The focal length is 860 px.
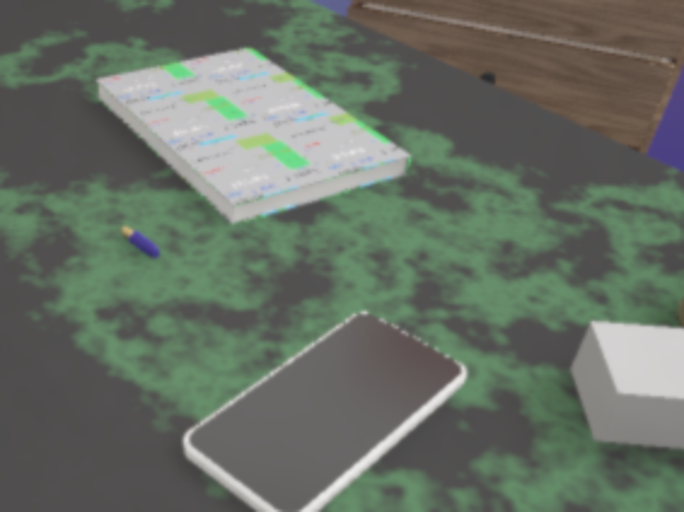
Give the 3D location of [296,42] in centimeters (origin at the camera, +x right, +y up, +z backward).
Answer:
(-4.6, 20.0, -85.4)

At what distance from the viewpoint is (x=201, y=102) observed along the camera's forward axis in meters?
0.695

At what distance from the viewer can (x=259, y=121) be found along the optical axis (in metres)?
0.677

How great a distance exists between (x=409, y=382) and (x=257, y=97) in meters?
0.330

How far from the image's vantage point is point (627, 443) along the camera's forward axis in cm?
46.1

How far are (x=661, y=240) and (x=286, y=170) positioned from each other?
0.253 meters

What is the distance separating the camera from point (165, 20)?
870 millimetres

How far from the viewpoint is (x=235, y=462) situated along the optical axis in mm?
400

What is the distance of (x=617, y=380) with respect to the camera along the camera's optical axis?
449 mm

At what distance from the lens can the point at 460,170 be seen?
680 mm

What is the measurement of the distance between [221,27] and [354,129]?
0.256 metres

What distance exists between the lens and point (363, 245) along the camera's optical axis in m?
0.582

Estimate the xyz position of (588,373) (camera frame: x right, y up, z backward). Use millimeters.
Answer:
(127, -63, -480)

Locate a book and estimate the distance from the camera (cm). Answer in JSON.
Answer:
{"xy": [250, 134], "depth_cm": 66.0}
